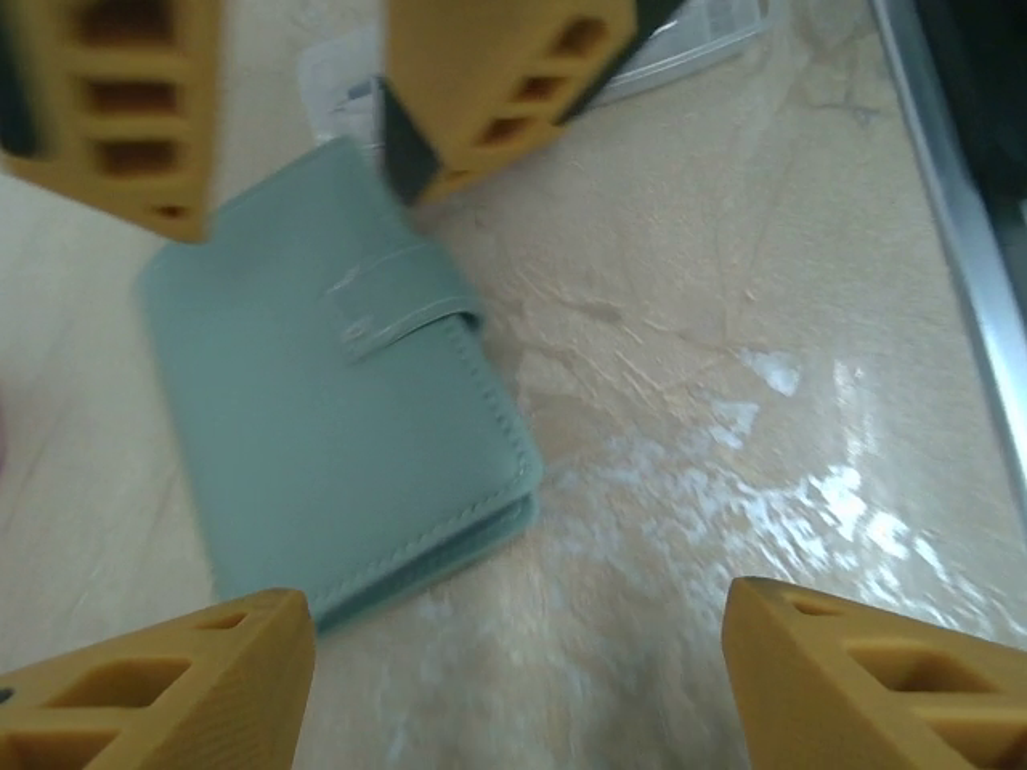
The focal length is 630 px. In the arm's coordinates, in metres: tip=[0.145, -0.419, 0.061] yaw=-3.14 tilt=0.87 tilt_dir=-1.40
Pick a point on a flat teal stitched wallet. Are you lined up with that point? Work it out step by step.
Flat teal stitched wallet: pixel (339, 433)
Going straight down, the gripper lands at: (549, 620)
Offset right in the picture: about -0.041 m
Offset up in the picture: about 0.035 m
Picture right, in the arm's axes = (cos(yaw), sin(yaw)) = (cos(-3.14), sin(-3.14)) = (-1.000, -0.002)
Picture up, in the arm's axes = (-sin(yaw), cos(yaw)) = (0.002, -1.000)
Move = offset right * picture right + offset up * picture up = -0.041 * (-1.000, -0.002) + 0.035 * (0.002, -1.000) = (0.041, -0.035) m
New position = tip + move = (0.145, -0.419) + (0.041, -0.035) = (0.186, -0.454) m
Distance to move = sqrt(0.041^2 + (-0.035)^2) = 0.054 m
Lined up (within 0.02 m)? 0.054 >= 0.02, so no
